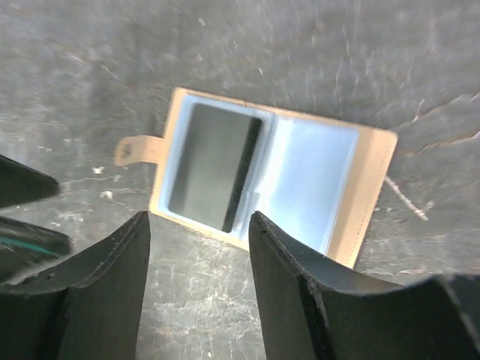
**The beige backing sideways from the fingers: how far? Answer in a sentence.**
Measured sideways from the fingers, the position of the beige backing is 0.053 metres to the left.

**How much approach distance remains between the fingertips and the beige backing? Answer in a sentence.**
The fingertips would draw level with the beige backing after a forward move of 0.115 metres.

